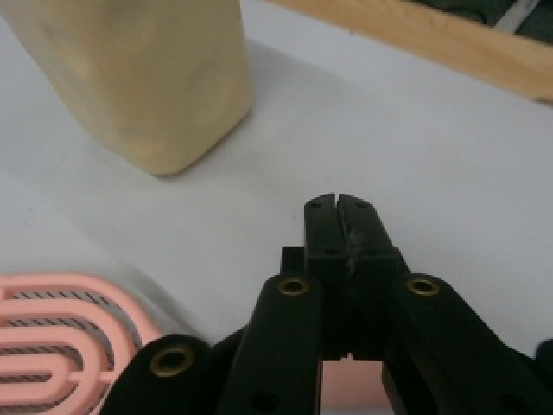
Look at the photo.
range to pixel [417, 44] (cm): 29.5
pixel [500, 144] distance to camera (cm): 20.7
camera distance pixel [286, 118] minus pixel [360, 317] (cm): 15.4
pixel [6, 357] depth estimate (cm): 13.4
lens-to-pixel [11, 184] distance (cm): 22.0
pixel [277, 215] distance to camera (cm): 19.3
range pixel [417, 44] to pixel [11, 184] (cm): 29.8
pixel [500, 144] / pixel [277, 215] distance (cm): 13.4
